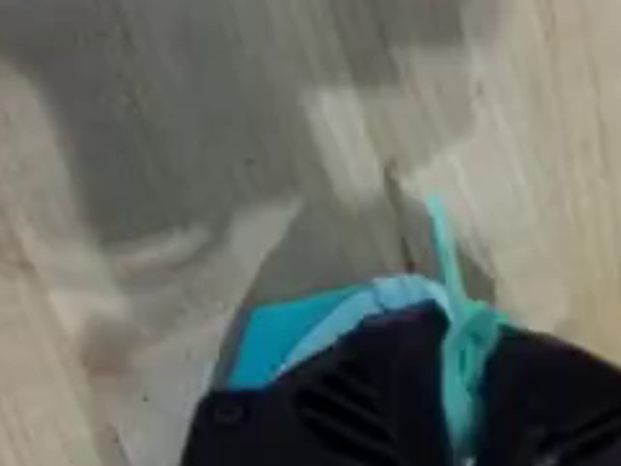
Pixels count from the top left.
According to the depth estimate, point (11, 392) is 251 millimeters from the camera.
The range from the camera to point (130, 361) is 256 millimeters.
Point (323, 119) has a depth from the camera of 251 millimeters.
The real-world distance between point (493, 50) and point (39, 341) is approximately 141 millimeters.
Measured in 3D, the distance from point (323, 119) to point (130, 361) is 81 millimeters.
